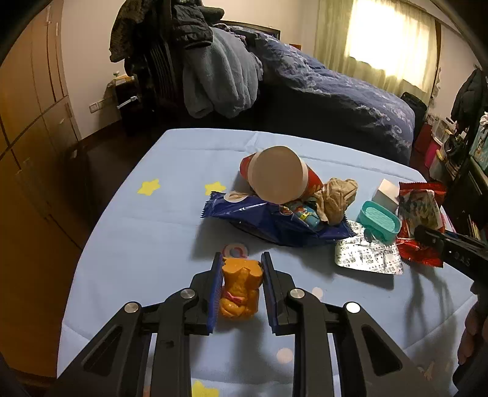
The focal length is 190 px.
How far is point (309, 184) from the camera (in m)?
0.155
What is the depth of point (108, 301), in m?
0.110
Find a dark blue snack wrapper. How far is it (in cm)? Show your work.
Pixel: (271, 222)
Edge pixels: (274, 243), (283, 205)
Apparent size = √((283 − 274)² + (243 − 205)²) = 39 px
Real size ≈ 3.2 cm
Distance from the camera = focal length × real size ÷ apparent size = 190 × 3.2 ÷ 39 = 15.6 cm
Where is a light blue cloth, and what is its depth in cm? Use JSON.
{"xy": [146, 247], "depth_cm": 14.8}
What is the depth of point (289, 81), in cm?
57.3
